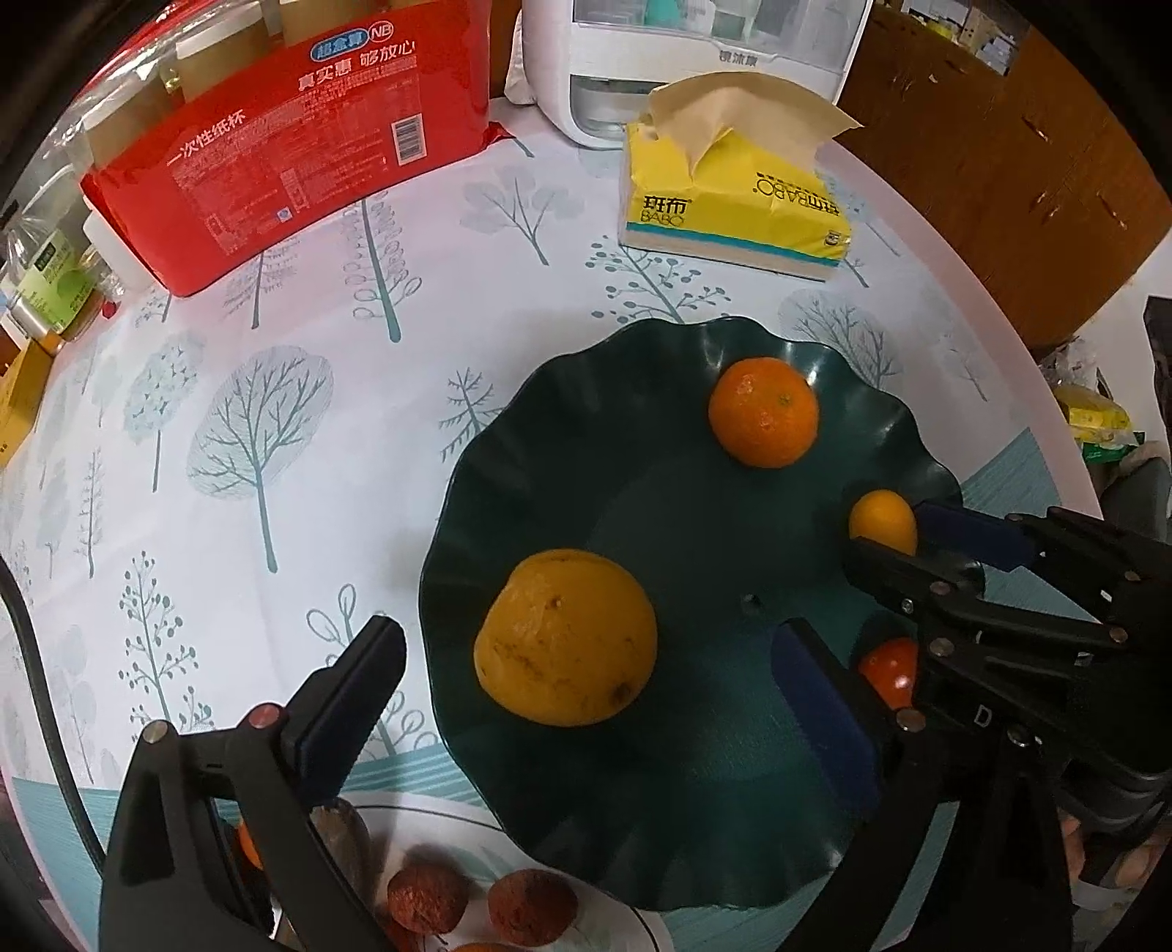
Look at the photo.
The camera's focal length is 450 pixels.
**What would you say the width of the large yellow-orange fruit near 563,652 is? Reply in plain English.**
The large yellow-orange fruit near 563,652 is roughly 48 mm across.

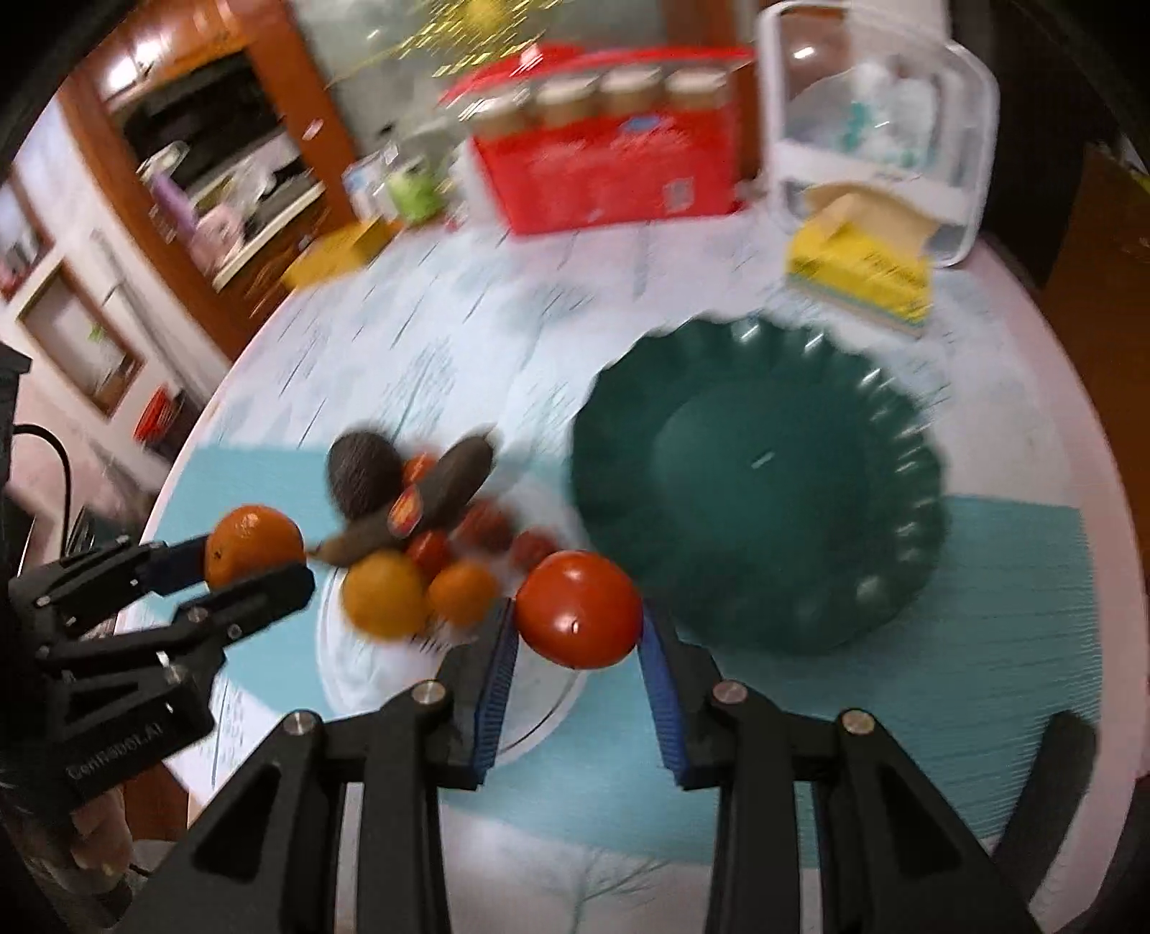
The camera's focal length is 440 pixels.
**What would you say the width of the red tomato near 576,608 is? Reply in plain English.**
The red tomato near 576,608 is roughly 32 mm across.

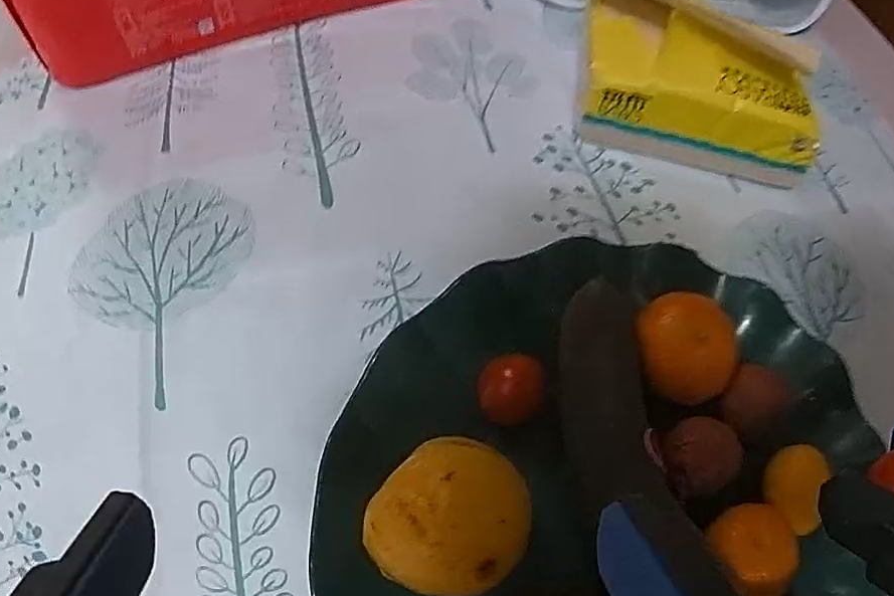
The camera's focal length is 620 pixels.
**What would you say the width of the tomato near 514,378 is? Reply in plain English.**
The tomato near 514,378 is roughly 25 mm across.

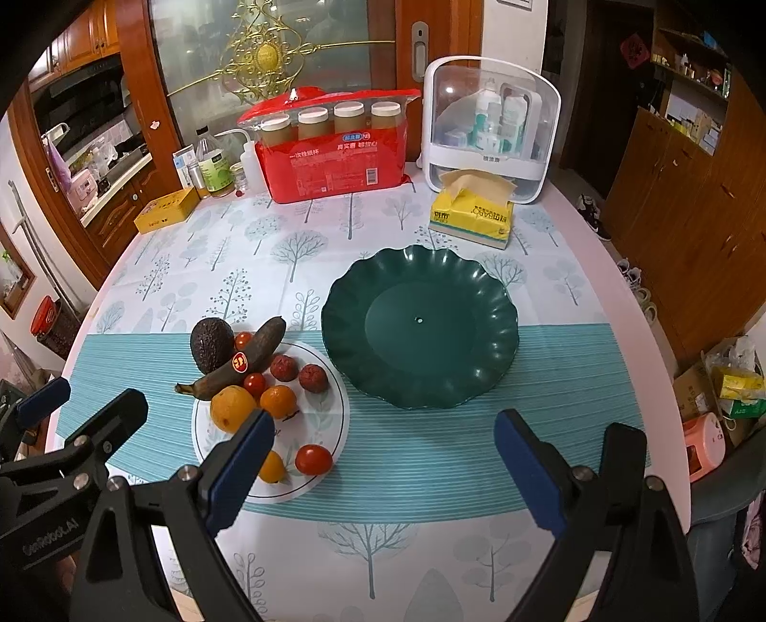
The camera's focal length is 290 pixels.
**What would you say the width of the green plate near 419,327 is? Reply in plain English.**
The green plate near 419,327 is roughly 235 mm across.

